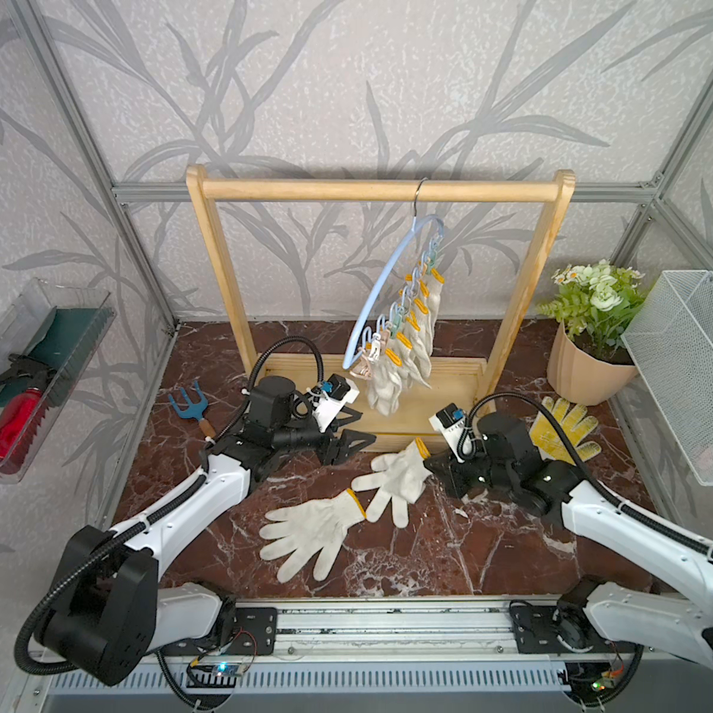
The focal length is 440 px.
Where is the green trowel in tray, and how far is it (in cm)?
(65, 337), 77.1 cm
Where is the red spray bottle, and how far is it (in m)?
(10, 434), 0.601 m
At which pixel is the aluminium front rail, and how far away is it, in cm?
(376, 632), 76.4 cm
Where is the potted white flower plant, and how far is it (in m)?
(589, 362), 0.910 m
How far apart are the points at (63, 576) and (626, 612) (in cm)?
67.0
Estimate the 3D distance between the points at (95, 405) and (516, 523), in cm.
91.2
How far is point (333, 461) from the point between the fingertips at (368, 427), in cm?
9.4
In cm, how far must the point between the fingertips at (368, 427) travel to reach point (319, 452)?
10.4
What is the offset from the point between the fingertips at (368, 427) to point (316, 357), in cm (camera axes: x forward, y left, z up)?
-9.7, 8.3, 12.5
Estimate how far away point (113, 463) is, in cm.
100.4
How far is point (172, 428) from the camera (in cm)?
101.2
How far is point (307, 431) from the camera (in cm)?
70.5
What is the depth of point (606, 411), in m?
1.046
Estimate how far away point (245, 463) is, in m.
0.595
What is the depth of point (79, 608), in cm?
43.2
